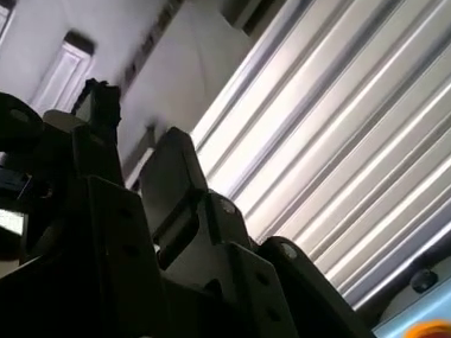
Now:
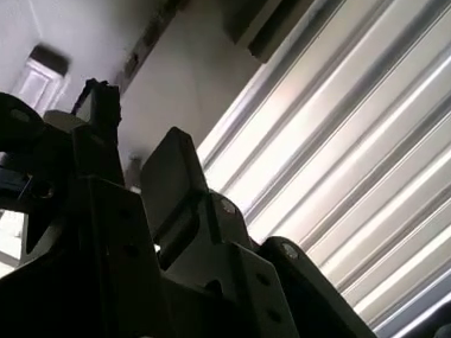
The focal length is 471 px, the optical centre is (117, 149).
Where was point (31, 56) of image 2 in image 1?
[65, 39]
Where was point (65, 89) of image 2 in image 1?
[92, 68]
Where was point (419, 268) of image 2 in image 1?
[396, 222]
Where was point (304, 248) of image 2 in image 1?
[296, 205]
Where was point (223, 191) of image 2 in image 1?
[225, 155]
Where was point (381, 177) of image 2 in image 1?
[359, 140]
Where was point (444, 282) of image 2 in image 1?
[418, 235]
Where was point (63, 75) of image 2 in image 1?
[91, 55]
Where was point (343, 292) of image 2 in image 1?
[331, 245]
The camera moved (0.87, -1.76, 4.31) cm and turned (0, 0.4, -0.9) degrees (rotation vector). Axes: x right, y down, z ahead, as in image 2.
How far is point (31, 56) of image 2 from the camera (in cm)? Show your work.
Same point in image 1: (65, 39)
Lens distortion: small
Without the rotation = (65, 39) rotated by (0, -0.4, 0.9) degrees = (63, 38)
Parallax in x = 63 − 31 = 32 px
Pixels from centre = 63 − 117 = -54 px
Depth = (focal length × move right − pixels from centre × move ahead) / parallax = (471 × 0.87 − (-54) × 4.31) / 32 = (409.77 − (-232.74)) / 32 = 642.51 / 32 = 20.1 cm
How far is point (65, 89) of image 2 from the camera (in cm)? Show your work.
Same point in image 1: (92, 68)
Lens distortion: small
Without the rotation = (92, 68) rotated by (0, -0.4, 0.9) degrees = (90, 68)
Parallax in x = 90 − 65 = 25 px
Pixels from centre = 90 − 117 = -27 px
Depth = (focal length × move right − pixels from centre × move ahead) / parallax = (471 × 0.87 − (-27) × 4.31) / 25 = (409.77 − (-116.37)) / 25 = 526.14 / 25 = 21.0 cm
